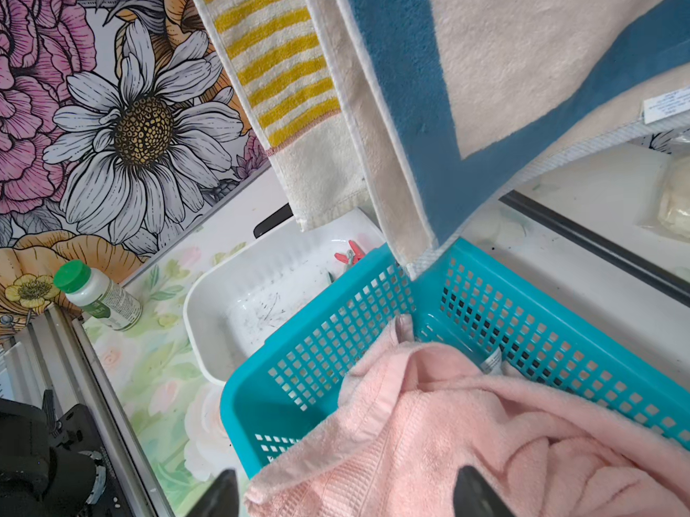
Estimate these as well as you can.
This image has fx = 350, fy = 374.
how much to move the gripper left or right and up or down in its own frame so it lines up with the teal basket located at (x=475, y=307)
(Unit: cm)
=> right 12.7cm, down 9.1cm
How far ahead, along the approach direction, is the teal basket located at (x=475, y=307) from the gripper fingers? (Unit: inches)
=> approx. 9.5in
